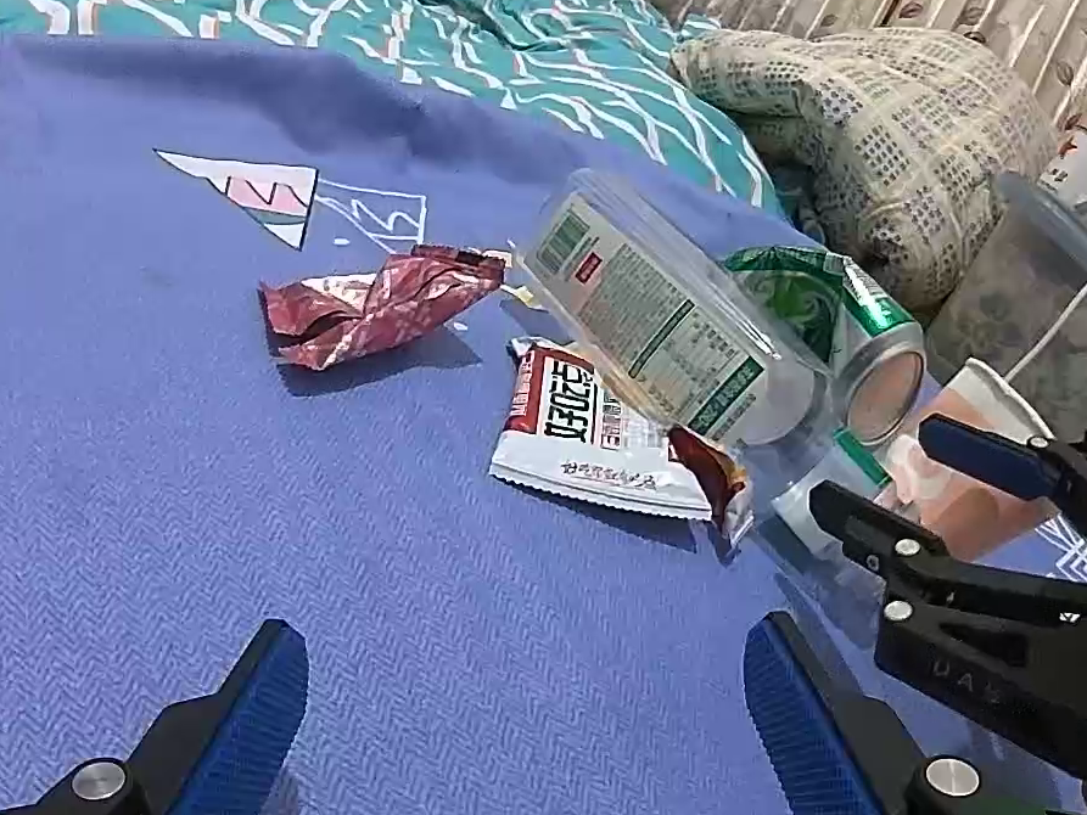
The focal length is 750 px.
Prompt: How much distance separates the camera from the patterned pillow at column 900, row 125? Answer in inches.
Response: Around 26.7 in.

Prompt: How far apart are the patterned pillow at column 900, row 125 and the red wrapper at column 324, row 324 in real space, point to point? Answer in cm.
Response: Around 70.7 cm.

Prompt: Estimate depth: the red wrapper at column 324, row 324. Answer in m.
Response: Around 0.240 m.

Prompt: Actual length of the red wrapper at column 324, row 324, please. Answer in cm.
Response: Around 8.5 cm.

